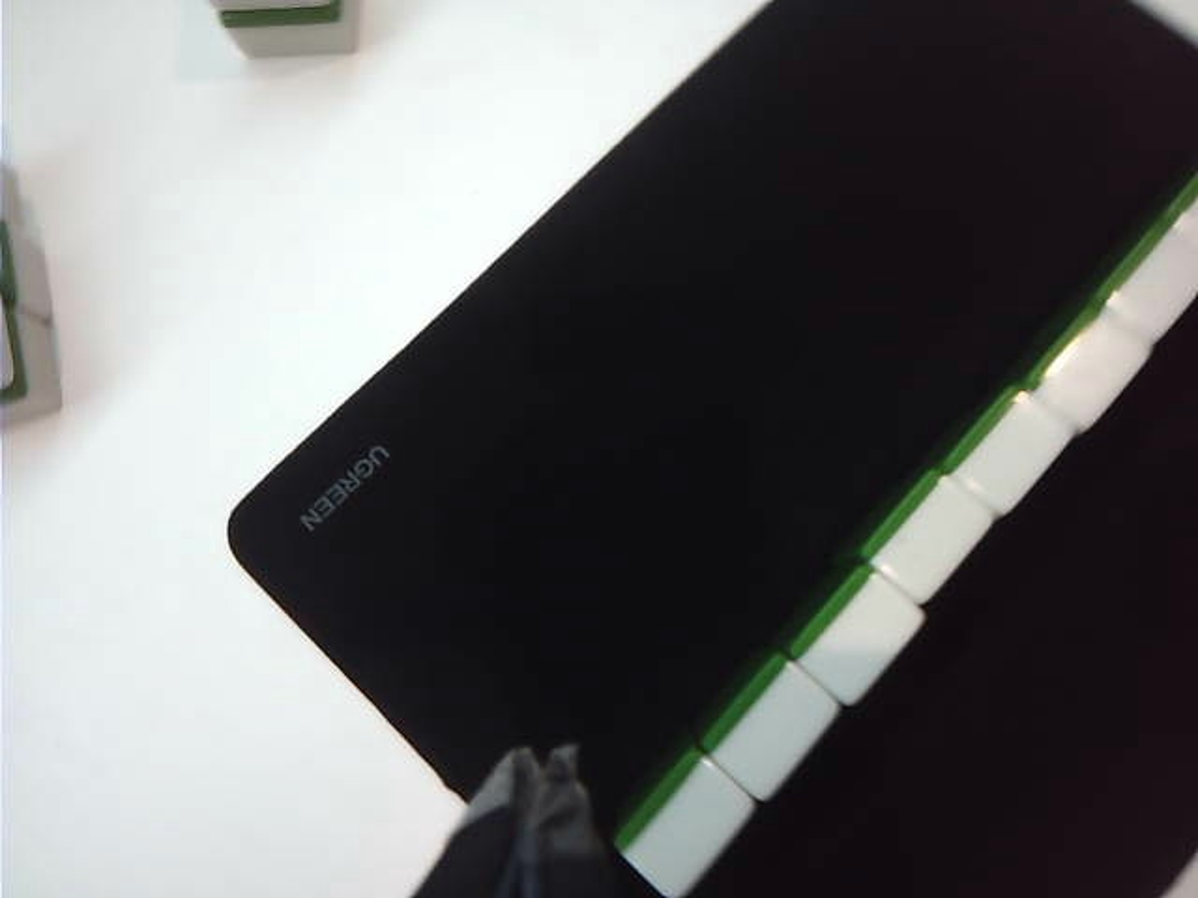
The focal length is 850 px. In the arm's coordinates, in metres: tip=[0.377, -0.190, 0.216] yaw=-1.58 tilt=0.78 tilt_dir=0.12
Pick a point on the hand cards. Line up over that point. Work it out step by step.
Hand cards: pixel (927, 535)
Going straight down, the gripper lands at: (652, 721)
Gap right in the picture ≈ 0.076 m
Gap up in the picture ≈ 0.051 m
Picture right, in the arm's axes = (cos(yaw), sin(yaw)) = (cos(-1.58), sin(-1.58)) = (-0.009, -1.000)
Picture up, in the arm's axes = (-sin(yaw), cos(yaw)) = (1.000, -0.009)
Move = gap right × picture right + gap up × picture up = 0.076 × (-0.009, -1.000) + 0.051 × (1.000, -0.009) = (0.050, -0.076) m
New position = tip + move = (0.377, -0.190) + (0.050, -0.076) = (0.427, -0.266) m
Distance to move = √(0.050² + (-0.076)²) = 0.091 m
Lined up before moving (within 0.02 m)? 0.091 ≥ 0.02, so no
